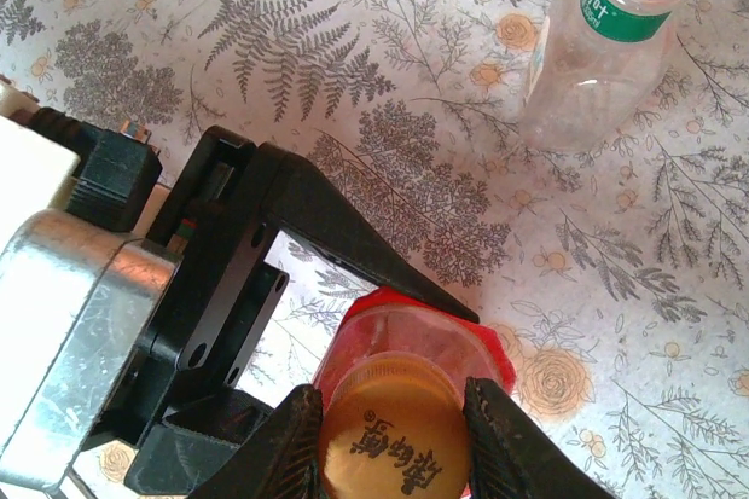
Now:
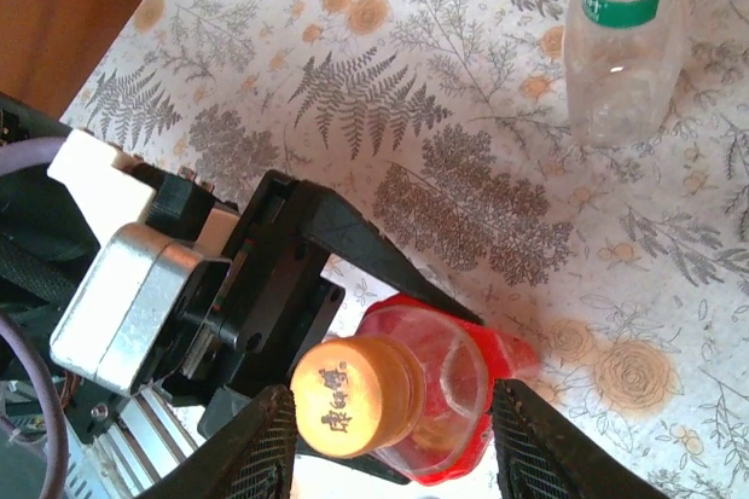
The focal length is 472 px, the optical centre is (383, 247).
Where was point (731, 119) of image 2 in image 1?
[663, 143]
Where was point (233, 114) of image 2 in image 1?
[122, 38]
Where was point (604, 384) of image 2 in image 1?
[525, 390]
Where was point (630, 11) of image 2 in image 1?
[632, 25]
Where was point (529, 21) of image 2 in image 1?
[487, 1]
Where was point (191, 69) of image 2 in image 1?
out of view
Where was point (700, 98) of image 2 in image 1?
[639, 118]
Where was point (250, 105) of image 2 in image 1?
[146, 31]
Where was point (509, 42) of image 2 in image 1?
[464, 20]
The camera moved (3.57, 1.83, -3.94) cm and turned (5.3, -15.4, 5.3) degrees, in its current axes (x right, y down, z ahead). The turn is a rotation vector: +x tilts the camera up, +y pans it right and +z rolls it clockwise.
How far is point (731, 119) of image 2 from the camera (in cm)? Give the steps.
Match in image 1: (663, 143)
Lens distortion: small
Corrected for the turn = (663, 143) rotated by (-5.3, 15.4, -5.3) degrees = (851, 132)
Disparity in x = 851 − 731 = 120 px
Pixels from centre = 851 − 383 = 468 px
Depth = (focal length × move right − pixels from centre × move ahead) ÷ disparity = (472 × 3.57 − 468 × (-3.94)) ÷ 120 = (1685.04 − (-1843.92)) ÷ 120 = 3528.96 ÷ 120 = 29.4 cm
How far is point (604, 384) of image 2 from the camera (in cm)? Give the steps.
Match in image 1: (525, 390)
Lens distortion: small
Corrected for the turn = (525, 390) rotated by (-5.3, 15.4, -5.3) degrees = (706, 440)
Disparity in x = 706 − 604 = 102 px
Pixels from centre = 706 − 383 = 323 px
Depth = (focal length × move right − pixels from centre × move ahead) ÷ disparity = (472 × 3.57 − 323 × (-3.94)) ÷ 102 = (1685.04 − (-1272.62)) ÷ 102 = 2957.66 ÷ 102 = 29.0 cm
